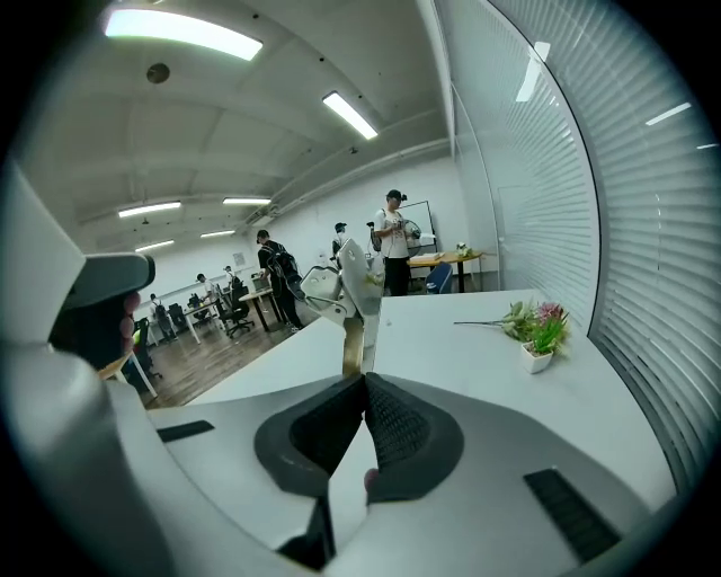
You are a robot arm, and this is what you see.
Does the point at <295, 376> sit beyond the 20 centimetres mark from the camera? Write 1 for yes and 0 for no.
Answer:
1
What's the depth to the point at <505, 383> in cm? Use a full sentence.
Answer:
The camera is separated from the point at <505, 383> by 25 centimetres.
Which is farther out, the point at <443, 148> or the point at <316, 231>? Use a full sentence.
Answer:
Of the pair the point at <443, 148> and the point at <316, 231>, the one farther out is the point at <316, 231>.
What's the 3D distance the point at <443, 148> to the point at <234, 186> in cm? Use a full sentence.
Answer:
In the real scene, the point at <443, 148> and the point at <234, 186> are separated by 526 centimetres, point to point.
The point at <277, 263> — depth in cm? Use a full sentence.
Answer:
The camera sees the point at <277, 263> at a depth of 237 centimetres.
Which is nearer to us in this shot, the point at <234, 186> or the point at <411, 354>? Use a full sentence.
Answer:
Checking the point at <234, 186> against the point at <411, 354>, the one with less depth is the point at <411, 354>.
